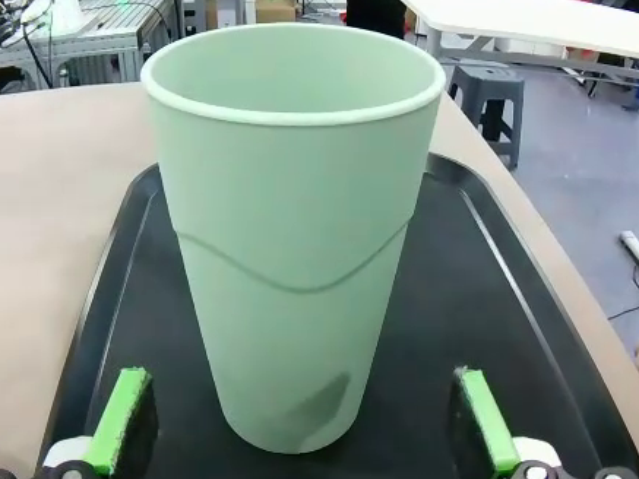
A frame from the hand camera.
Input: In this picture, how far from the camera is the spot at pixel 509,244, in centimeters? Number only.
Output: 33
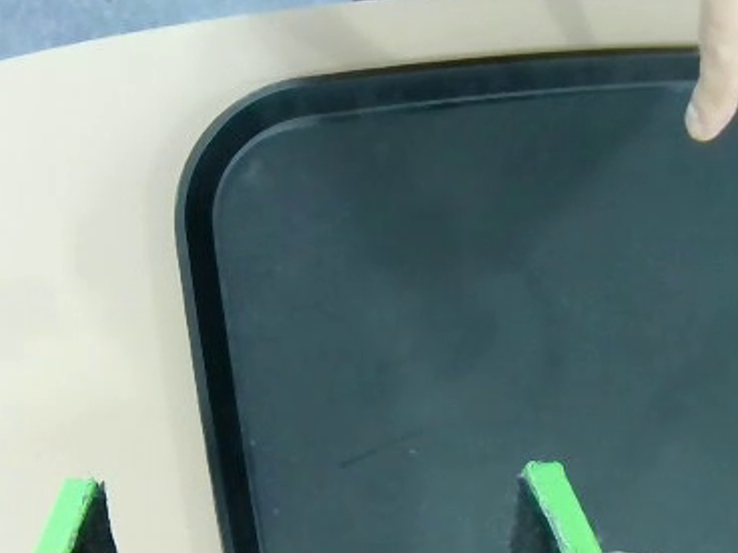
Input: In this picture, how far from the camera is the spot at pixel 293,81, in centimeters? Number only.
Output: 29
